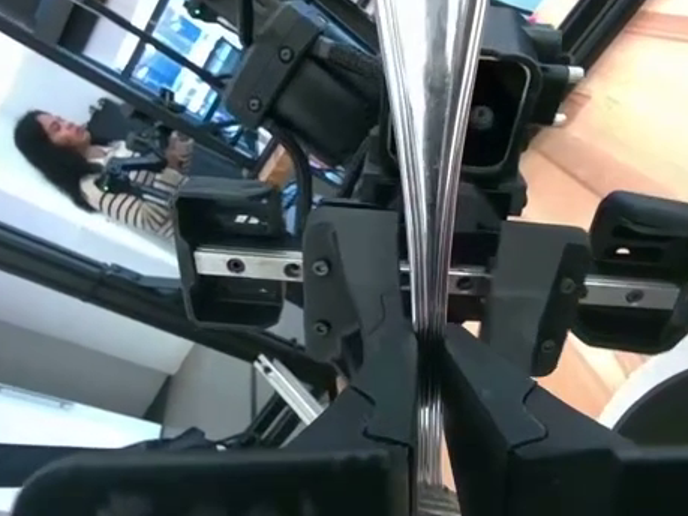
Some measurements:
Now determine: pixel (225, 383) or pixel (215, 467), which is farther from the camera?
Pixel (225, 383)
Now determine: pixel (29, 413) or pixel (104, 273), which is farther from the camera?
Pixel (29, 413)
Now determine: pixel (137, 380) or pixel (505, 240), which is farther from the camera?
Pixel (137, 380)
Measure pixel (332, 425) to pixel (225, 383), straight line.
363.9cm
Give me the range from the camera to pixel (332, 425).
6.3cm
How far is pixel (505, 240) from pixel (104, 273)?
47.9cm
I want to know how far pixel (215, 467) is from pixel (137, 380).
505.0cm
